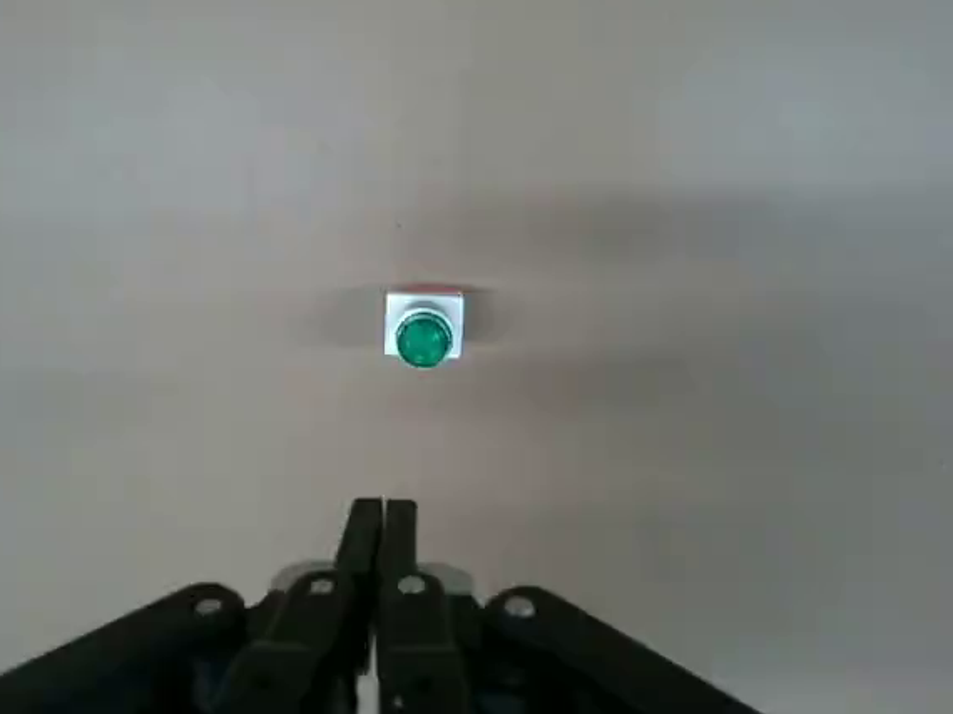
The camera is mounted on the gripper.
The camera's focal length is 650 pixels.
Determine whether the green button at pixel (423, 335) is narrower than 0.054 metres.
Yes
